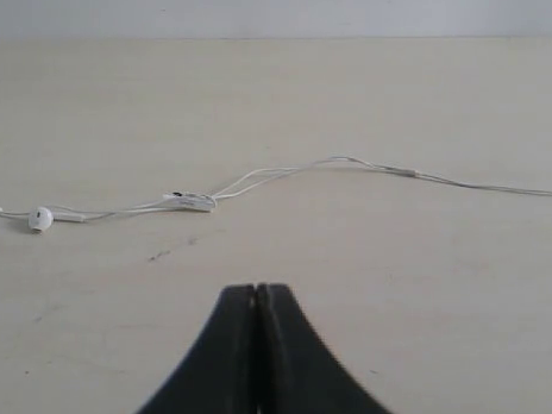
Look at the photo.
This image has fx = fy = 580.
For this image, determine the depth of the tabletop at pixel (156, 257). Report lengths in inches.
Approximately 14.8 in.
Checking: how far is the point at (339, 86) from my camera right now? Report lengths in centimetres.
Roughly 57.9 cm.
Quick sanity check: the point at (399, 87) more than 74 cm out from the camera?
no
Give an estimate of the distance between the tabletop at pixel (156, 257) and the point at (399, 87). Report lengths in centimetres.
Estimated: 32.5 cm.
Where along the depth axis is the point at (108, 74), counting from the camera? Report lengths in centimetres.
57.6 cm from the camera.
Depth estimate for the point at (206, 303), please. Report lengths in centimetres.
Estimated at 34.8 cm.
